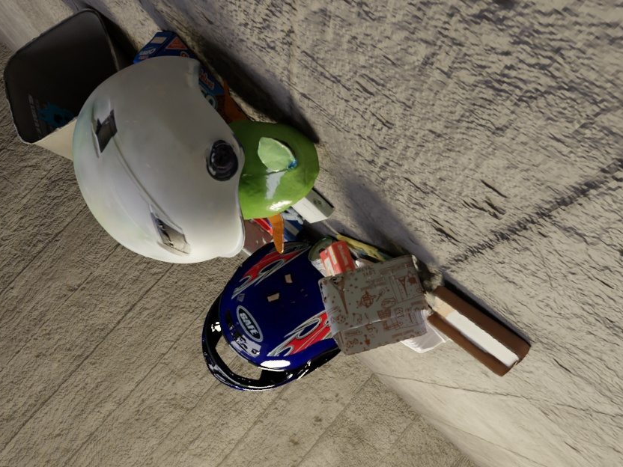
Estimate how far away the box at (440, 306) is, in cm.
92.3
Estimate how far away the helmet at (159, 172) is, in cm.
80.9
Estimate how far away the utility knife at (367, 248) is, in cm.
102.3
